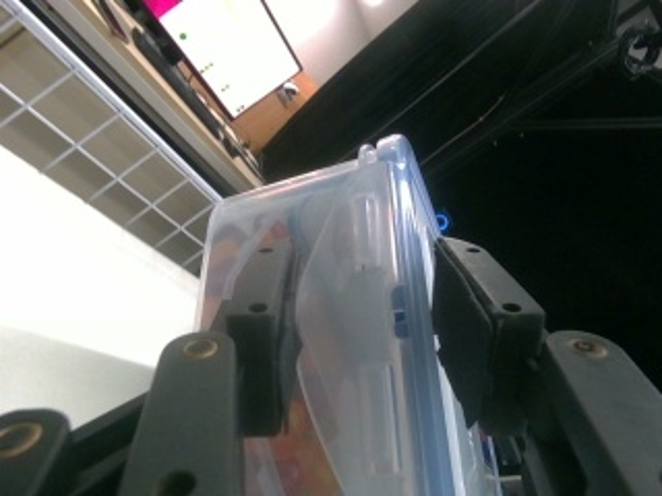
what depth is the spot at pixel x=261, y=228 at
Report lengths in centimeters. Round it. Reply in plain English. I'd say 16 centimetres.
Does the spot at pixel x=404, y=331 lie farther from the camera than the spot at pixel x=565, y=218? No.
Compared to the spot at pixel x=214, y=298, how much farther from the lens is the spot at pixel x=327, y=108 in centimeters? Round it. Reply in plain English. The gap is 182 centimetres.
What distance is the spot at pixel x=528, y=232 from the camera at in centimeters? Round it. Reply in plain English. It's 138 centimetres away.
